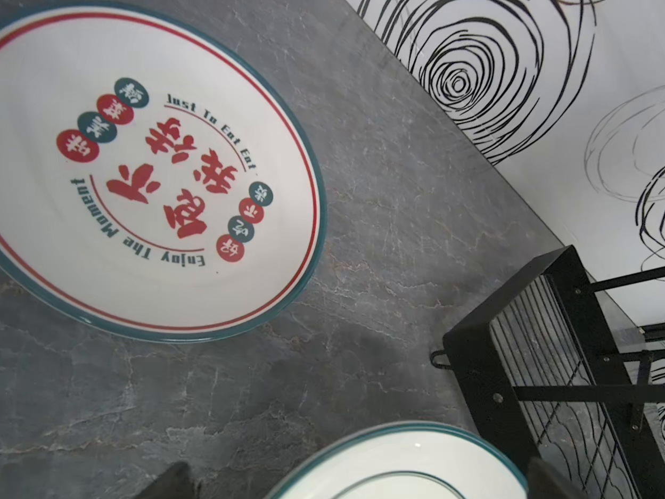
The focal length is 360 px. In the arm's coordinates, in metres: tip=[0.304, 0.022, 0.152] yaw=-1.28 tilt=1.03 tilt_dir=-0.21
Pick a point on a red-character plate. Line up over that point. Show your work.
Red-character plate: pixel (130, 165)
Going straight down, the gripper lands at: (198, 448)
Gap right in the image ≈ -0.065 m
Gap up in the image ≈ 0.148 m
Image right, in the arm's axes = (cos(yaw), sin(yaw)) = (cos(-1.28), sin(-1.28)) = (0.287, -0.958)
Image up, in the arm's axes = (-sin(yaw), cos(yaw)) = (0.958, 0.287)
Move = gap right · image right + gap up · image up = -0.065 · (0.287, -0.958) + 0.148 · (0.958, 0.287) = (0.123, 0.105) m
Target = tip + move = (0.304, 0.022) + (0.123, 0.105) = (0.427, 0.127) m
Length of the move = √(0.123² + 0.105²) = 0.162 m
Lined up to begin with (within 0.02 m)? 0.162 ≥ 0.02, so no
